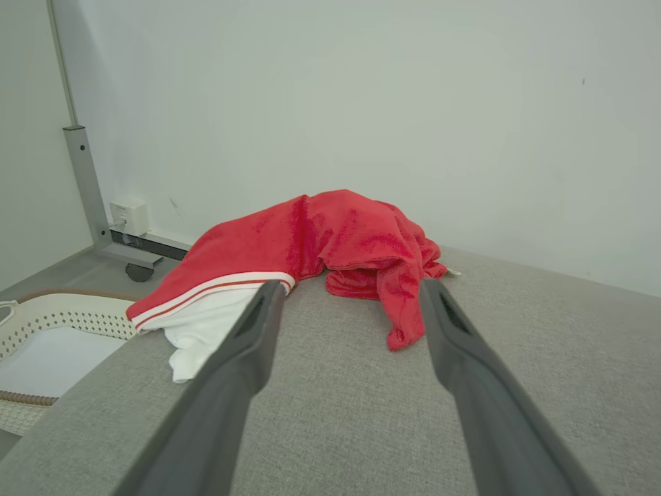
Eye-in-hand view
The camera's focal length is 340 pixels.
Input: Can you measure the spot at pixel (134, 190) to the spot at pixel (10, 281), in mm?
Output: 348 mm
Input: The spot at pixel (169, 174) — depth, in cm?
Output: 87.7 cm
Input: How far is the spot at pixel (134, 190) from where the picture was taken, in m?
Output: 0.937 m
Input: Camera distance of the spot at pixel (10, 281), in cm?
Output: 70.9 cm
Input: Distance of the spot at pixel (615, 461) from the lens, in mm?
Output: 194 mm
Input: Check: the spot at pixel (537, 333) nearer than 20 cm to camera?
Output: No
